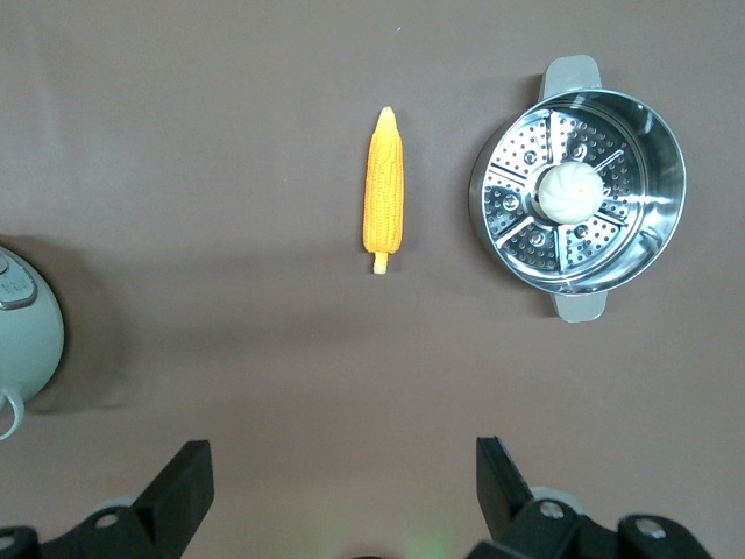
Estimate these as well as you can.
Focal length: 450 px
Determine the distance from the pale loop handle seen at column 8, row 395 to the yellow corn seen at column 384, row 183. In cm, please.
My estimate is 51.0 centimetres.
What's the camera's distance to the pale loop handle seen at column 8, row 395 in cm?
The camera is 52.4 centimetres from the pale loop handle seen at column 8, row 395.
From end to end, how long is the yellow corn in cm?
It comes to about 20.7 centimetres.
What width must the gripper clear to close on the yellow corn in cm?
About 4.6 centimetres.
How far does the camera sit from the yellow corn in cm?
Looks like 55.2 centimetres.
